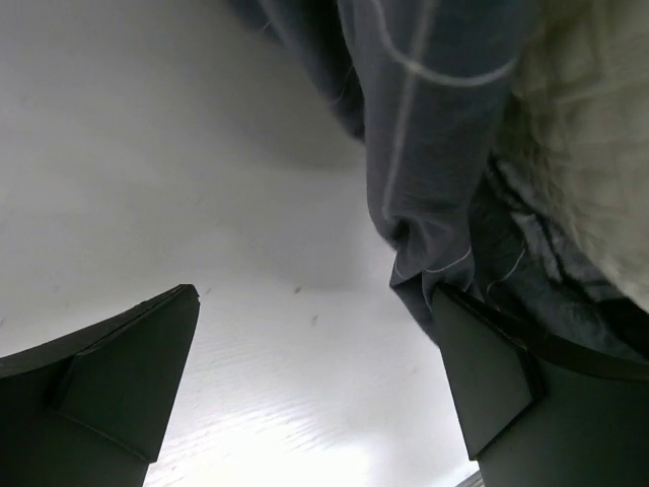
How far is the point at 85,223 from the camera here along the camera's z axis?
234mm

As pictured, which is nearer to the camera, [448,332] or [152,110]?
[448,332]

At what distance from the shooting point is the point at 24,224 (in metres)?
0.217

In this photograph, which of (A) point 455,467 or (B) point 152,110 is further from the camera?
(A) point 455,467

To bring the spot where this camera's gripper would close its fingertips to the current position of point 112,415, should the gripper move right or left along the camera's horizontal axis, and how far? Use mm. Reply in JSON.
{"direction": "left", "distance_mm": 45}

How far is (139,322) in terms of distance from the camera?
10.7cm

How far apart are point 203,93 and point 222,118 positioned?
0.022 metres

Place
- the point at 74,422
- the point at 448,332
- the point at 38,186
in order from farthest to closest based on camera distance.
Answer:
the point at 38,186 > the point at 448,332 > the point at 74,422

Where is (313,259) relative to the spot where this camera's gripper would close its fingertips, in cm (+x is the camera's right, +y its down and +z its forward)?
(-0.5, -0.8, 17.5)

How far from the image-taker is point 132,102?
0.263m

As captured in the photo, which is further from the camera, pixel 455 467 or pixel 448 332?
pixel 455 467

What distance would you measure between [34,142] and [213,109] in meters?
0.117

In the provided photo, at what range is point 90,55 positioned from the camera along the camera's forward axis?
253 mm

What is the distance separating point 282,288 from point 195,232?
77mm

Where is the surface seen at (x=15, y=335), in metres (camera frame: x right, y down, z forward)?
(-0.164, 0.045, 0.206)

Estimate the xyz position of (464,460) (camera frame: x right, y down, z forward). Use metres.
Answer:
(0.135, 0.206, 0.385)

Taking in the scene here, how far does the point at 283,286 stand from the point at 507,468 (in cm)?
22.7

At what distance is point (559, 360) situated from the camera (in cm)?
7.4

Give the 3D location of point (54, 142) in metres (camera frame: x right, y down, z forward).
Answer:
(-0.162, -0.063, 0.233)

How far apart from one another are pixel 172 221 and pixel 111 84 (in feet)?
0.319

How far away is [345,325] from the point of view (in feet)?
1.085

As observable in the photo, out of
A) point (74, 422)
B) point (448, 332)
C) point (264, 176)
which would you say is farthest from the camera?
point (264, 176)

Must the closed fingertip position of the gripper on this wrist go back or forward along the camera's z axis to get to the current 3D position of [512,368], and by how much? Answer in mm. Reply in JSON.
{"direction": "back", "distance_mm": 64}

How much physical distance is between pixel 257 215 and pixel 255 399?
0.434 feet

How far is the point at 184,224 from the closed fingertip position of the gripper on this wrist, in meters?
0.153

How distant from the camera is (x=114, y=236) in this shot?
242mm

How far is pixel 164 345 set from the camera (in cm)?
12.4
